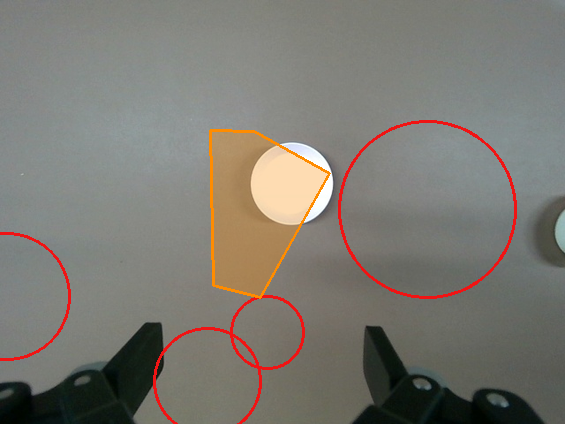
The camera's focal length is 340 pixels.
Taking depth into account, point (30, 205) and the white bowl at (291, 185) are 42.4 centimetres apart.
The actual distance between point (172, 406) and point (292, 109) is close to 54.3 centimetres.
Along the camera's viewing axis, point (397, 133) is 53.5 centimetres out.
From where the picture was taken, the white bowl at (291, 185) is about 54.2 centimetres away.
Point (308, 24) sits 51.4 centimetres from the camera.
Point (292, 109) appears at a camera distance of 53.1 centimetres.
